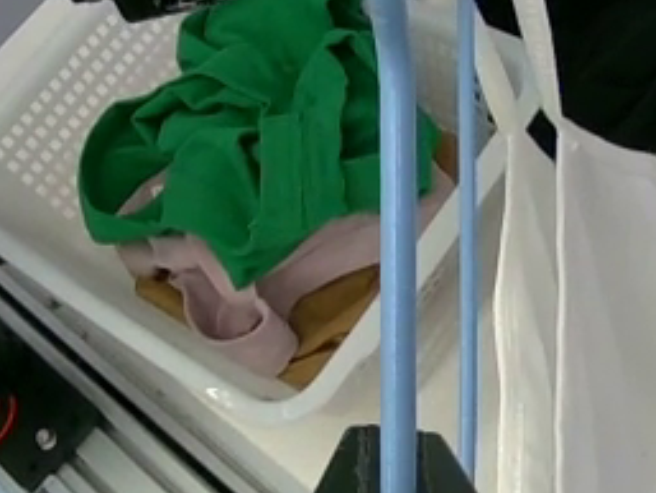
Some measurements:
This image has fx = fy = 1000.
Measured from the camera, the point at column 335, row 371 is 510 millimeters away.
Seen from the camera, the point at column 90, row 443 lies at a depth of 671 millimeters.
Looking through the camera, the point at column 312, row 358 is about 603 millimeters away.
